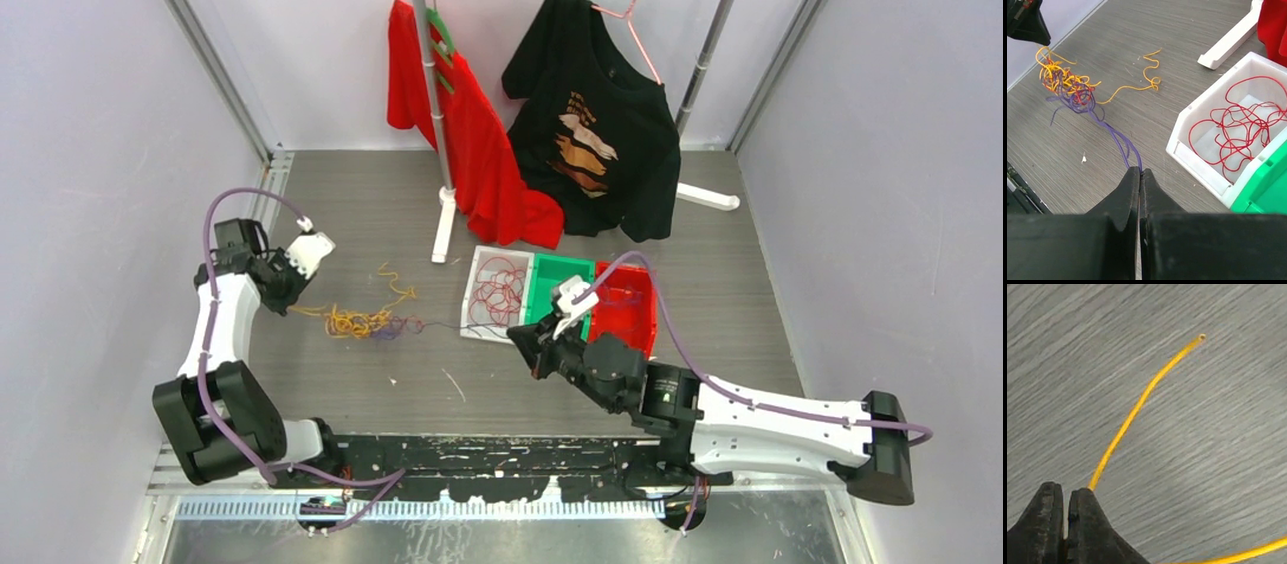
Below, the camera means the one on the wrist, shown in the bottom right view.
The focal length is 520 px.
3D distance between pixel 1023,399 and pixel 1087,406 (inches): 1.3
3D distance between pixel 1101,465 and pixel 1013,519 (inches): 2.4
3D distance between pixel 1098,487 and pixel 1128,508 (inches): 0.7
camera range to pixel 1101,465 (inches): 9.8
